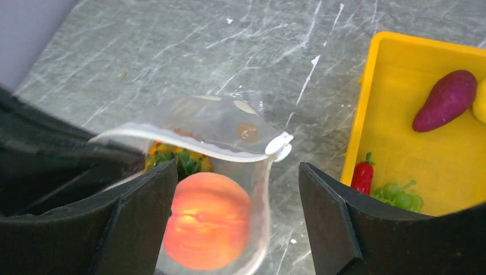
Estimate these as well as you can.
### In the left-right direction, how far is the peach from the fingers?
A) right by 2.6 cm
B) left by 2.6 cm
B

